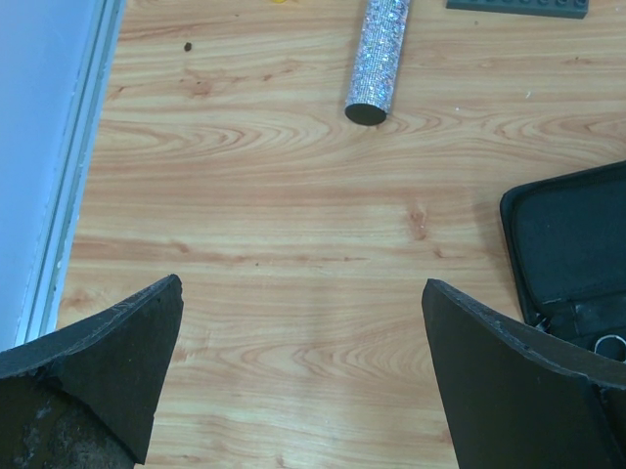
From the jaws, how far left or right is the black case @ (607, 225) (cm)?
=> right: 22.7
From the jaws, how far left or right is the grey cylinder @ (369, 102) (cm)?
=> right: 5.5
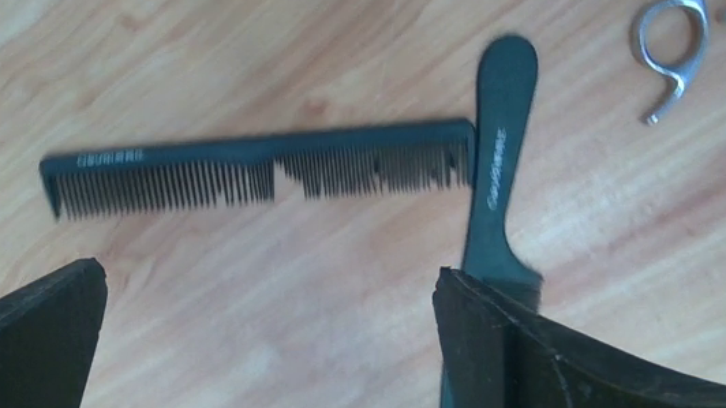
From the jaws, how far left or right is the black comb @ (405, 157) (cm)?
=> right: 5.1
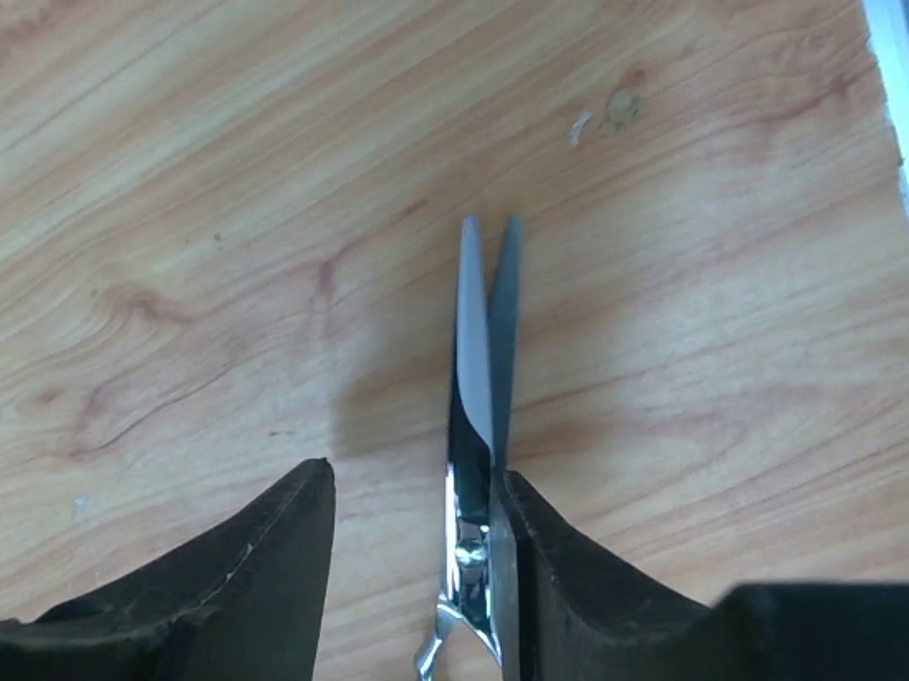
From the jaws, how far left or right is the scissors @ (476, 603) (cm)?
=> right: 1.5
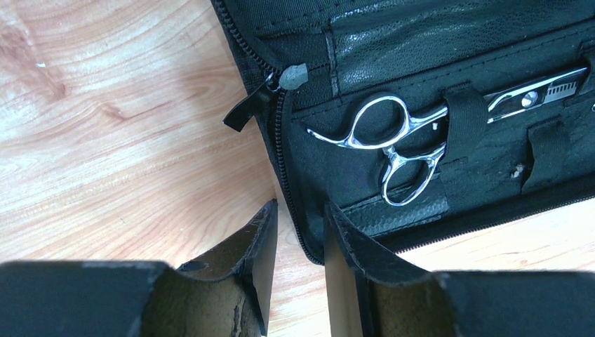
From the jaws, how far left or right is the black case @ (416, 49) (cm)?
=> right: 4.7
